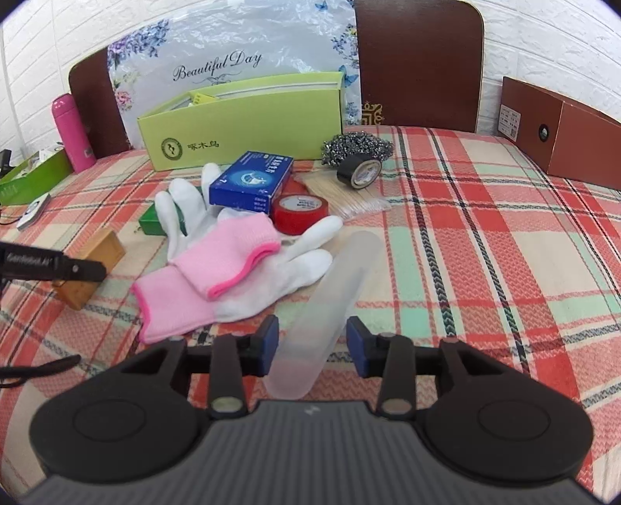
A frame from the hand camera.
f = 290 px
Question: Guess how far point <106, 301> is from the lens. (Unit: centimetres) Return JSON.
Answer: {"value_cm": 19.6}

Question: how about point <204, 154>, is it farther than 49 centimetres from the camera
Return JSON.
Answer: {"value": false}

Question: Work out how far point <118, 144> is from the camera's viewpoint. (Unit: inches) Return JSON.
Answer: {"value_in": 20.3}

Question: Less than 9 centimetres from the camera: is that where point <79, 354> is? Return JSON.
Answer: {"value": false}

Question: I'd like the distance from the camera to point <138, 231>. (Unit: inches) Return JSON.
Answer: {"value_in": 10.6}

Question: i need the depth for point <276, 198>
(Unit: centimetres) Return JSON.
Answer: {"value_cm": 24.7}

